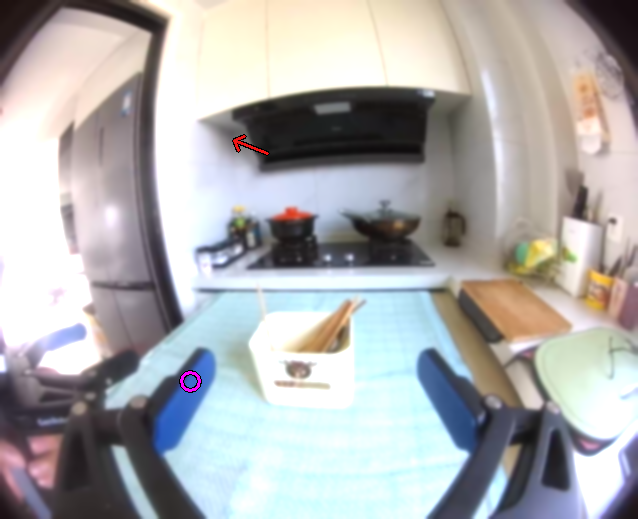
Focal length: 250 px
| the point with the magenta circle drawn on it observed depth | 9 cm |
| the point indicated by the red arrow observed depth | 128 cm |
